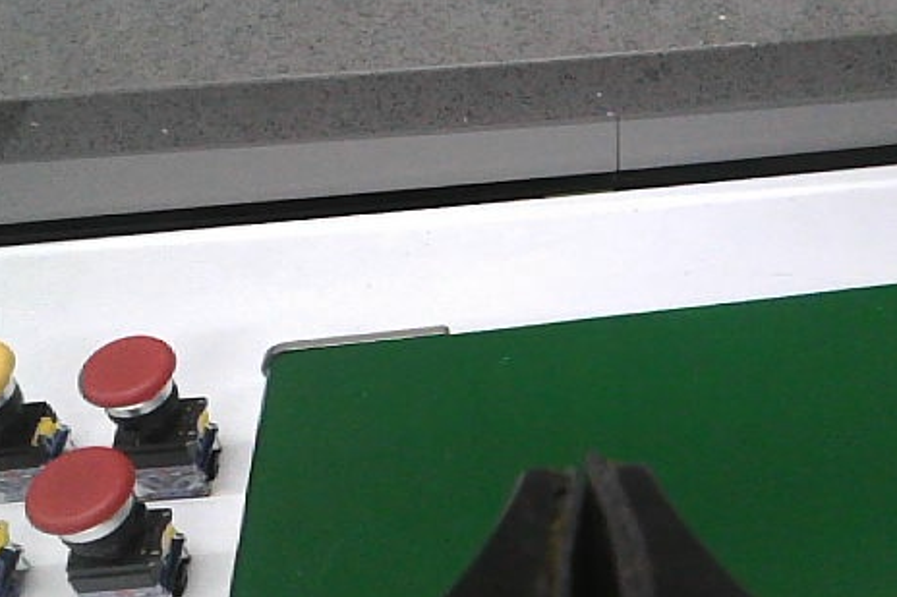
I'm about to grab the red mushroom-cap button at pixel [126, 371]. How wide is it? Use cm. 3.7
